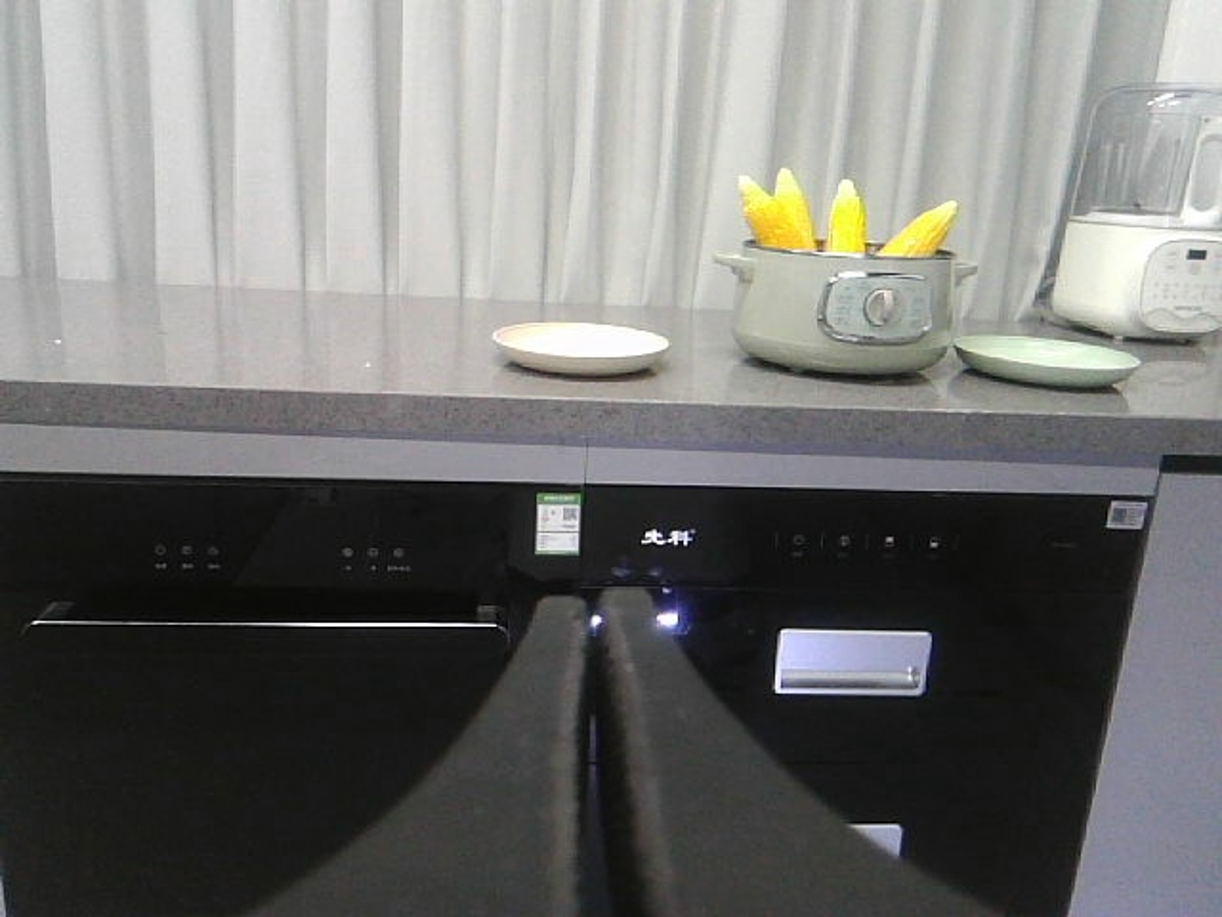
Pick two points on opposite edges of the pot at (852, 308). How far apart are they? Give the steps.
Real size: about 23.3 cm
Edges: (736, 305), (953, 312)
Size in the image = sqrt((953 - 736)^2 + (312 - 305)^2) = 217 px
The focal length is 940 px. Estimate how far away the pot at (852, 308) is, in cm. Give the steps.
Distance from the camera = focal length * real size / size in the image = 940 * 23.3 / 217 = 100.9 cm
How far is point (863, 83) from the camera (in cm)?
145.4
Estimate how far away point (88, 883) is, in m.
0.98
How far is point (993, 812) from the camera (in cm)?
106.0
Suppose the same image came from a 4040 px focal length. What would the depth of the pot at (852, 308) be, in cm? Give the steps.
Distance from the camera = focal length * real size / size in the image = 4040 * 23.3 / 217 = 433.8 cm
